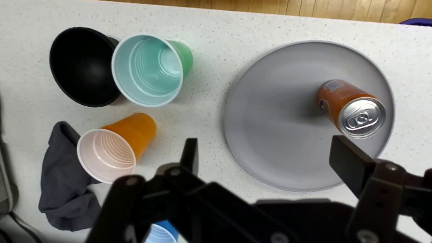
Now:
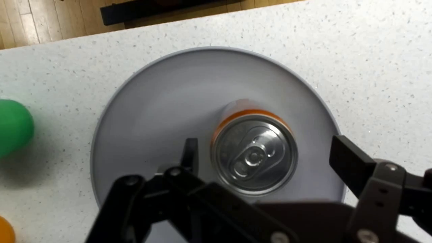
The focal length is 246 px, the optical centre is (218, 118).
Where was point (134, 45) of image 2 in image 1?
[279, 26]
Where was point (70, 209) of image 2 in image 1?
[198, 122]
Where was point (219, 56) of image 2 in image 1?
[336, 49]
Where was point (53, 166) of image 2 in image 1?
[196, 93]
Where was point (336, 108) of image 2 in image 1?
[397, 99]
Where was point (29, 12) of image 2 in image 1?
out of view
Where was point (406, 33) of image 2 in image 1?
out of view
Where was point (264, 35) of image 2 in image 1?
[369, 41]
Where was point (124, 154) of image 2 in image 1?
[248, 96]
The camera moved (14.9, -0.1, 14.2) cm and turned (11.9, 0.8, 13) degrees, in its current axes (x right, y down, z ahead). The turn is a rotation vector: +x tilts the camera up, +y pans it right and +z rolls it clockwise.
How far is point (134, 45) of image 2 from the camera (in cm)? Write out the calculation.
Same point in image 1: (279, 26)
Lens distortion: small
Without the rotation = (279, 26) rotated by (-11.9, -0.8, -13) degrees = (257, 70)
Shift in x = 257 - 134 = 123 px
Pixels from centre = 257 - 218 = 39 px
Depth = (focal length * move right - pixels from centre * move ahead) / shift = (246 * 14.9 - 39 * 14.2) / 123 = (3665.4 - 553.8) / 123 = 3111.6 / 123 = 25.3 cm
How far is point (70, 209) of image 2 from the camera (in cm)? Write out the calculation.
Same point in image 1: (198, 122)
Lens distortion: small
Without the rotation = (198, 122) rotated by (-11.9, -0.8, -13) degrees = (201, 179)
Shift in x = 201 - 70 = 131 px
Pixels from centre = 201 - 218 = -17 px
Depth = (focal length * move right - pixels from centre * move ahead) / shift = (246 * 14.9 - (-17) * 14.2) / 131 = (3665.4 - (-241.4)) / 131 = 3906.8 / 131 = 29.8 cm
